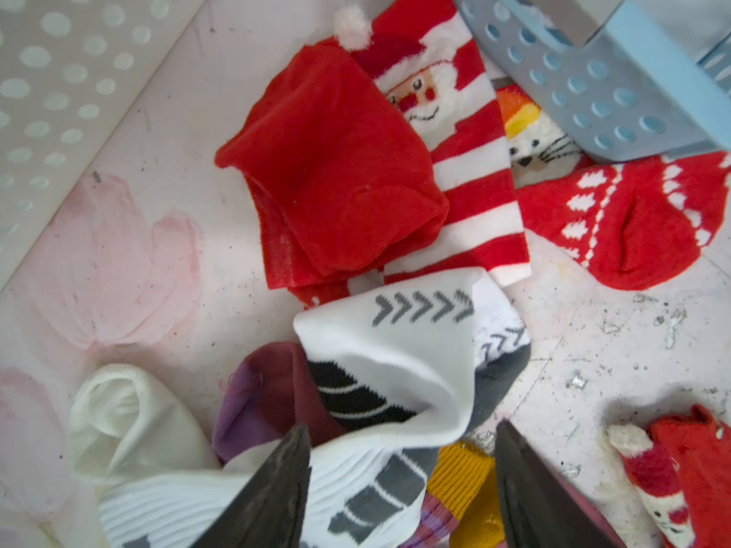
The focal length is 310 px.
Forward gap along the gripper's pointing direction between gripper tips and the blue basket at (638, 103) (centimeters)? Leave out the unit.
Answer: 6.6
What lateral offset do the fingertips have to make up to be aligned with the red snowflake sock at (633, 218) (centimeters)?
Answer: right 12.4
For alignment with the blue basket at (638, 103), is a left correction of the hand required? (Y/N)
Answer: N.
I'm the arm. In my wrist camera, how far is the red snowflake sock at (633, 218) above or below where I'm pointing (centimeters)?
Answer: up 3.5
Tell me how much farther the gripper must advance to line up with the red snowflake sock at (633, 218). Answer in centimeters. Leave out the unit.
Answer: 9.6
